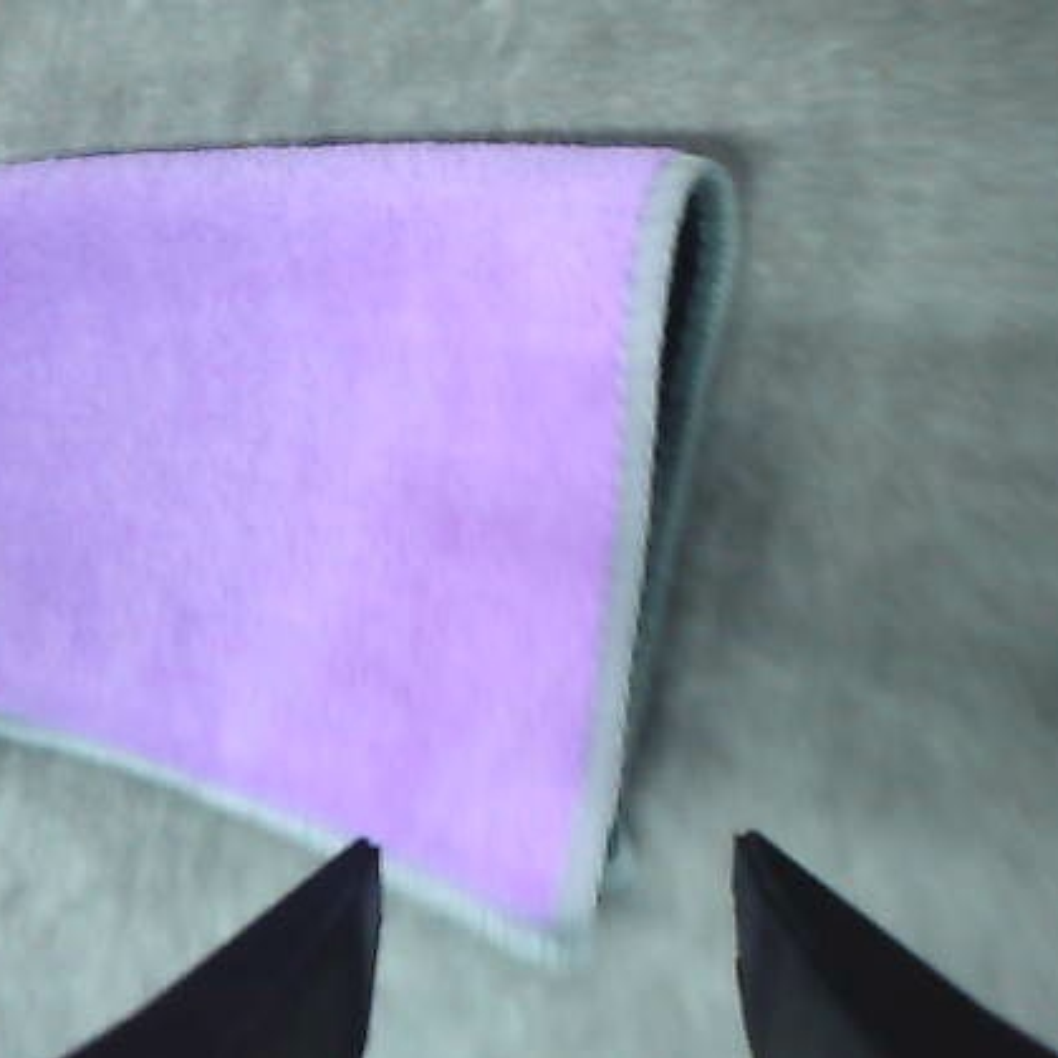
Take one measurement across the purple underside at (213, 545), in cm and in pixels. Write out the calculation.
True size ≈ 12.5 cm
Endpoints: (189, 780), (255, 149)
Size in the image = √((255 − 189)² + (780 − 149)²) = 634 px
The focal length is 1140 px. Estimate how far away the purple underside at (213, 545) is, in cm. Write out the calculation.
Distance from the camera = focal length × true size / size in the image = 1140 × 12.5 / 634 = 22.5 cm
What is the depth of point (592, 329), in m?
0.172
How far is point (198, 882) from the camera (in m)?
0.247
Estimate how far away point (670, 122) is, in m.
0.188
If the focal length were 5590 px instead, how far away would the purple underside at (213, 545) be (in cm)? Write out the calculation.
Distance from the camera = focal length × true size / size in the image = 5590 × 12.5 / 634 = 110.2 cm
